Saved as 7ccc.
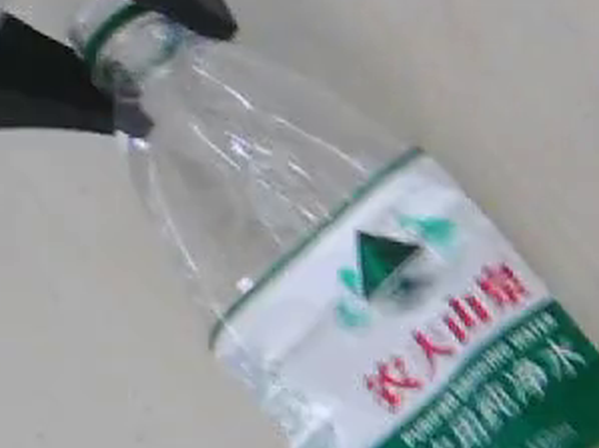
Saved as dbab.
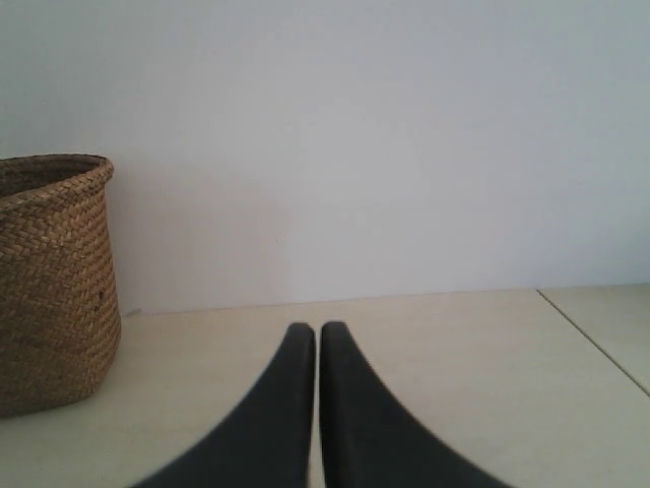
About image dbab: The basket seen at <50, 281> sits 48 centimetres from the camera.
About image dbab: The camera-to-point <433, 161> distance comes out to 66 centimetres.
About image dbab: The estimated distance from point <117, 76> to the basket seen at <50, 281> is 26 centimetres.
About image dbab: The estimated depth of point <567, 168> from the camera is 68 centimetres.
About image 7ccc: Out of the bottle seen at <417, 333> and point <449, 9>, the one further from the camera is point <449, 9>.
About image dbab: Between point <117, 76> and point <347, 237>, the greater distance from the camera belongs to point <347, 237>.
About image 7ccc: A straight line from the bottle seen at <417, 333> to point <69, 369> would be 16 centimetres long.
